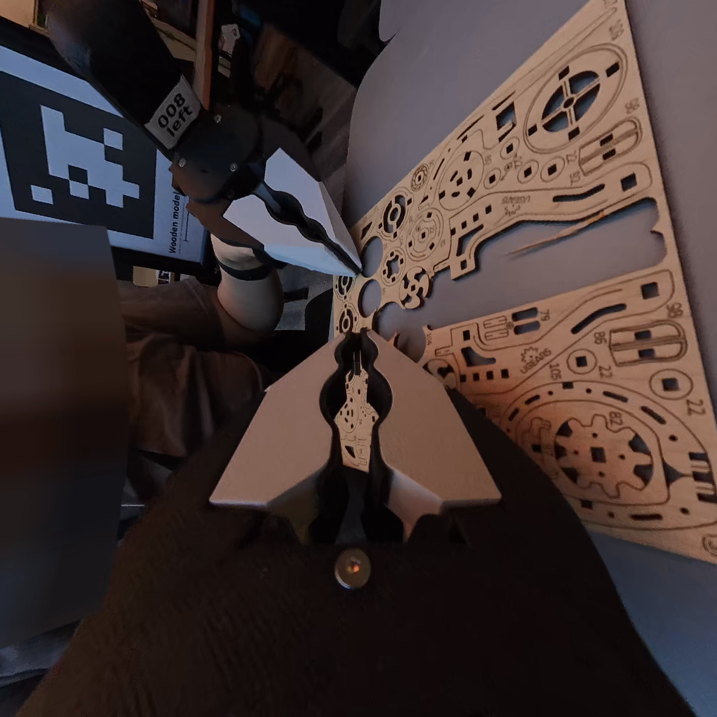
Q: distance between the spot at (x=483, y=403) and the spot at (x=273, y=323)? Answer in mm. around 410 mm
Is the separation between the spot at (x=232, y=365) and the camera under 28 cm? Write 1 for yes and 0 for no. 0
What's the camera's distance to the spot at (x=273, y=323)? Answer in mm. around 479 mm
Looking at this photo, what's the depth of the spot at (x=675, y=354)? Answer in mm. around 78 mm
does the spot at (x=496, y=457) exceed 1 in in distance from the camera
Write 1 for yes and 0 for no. 1
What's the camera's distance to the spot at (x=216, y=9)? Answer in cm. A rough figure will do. around 161 cm
